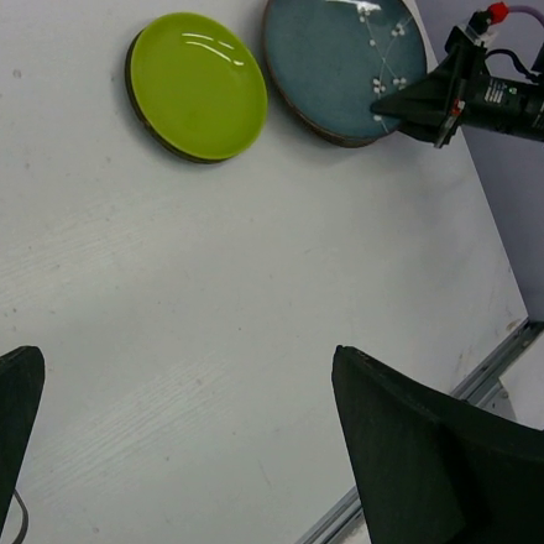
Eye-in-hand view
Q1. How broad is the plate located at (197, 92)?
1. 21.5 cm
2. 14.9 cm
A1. 2.

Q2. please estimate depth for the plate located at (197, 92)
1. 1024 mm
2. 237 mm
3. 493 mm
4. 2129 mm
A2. 3.

